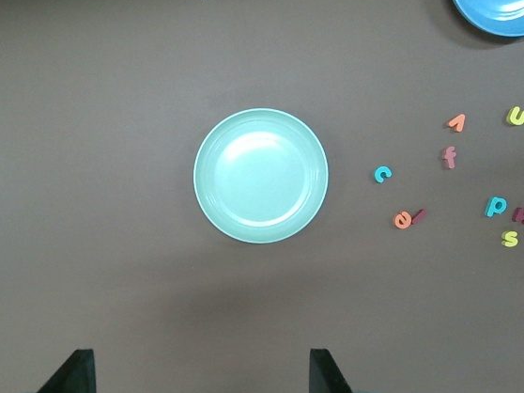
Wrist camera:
hmm, the green plate at pixel (261, 176)... left of my hand or right?
right
How much more must the gripper move forward for its fingers to be level with the green plate at pixel (261, 176) (millimetres)? Just the number.
394
What vertical offset, in the gripper frame, lies between the green plate at pixel (261, 176) and the gripper's approach axis (millimetres)?
up by 93
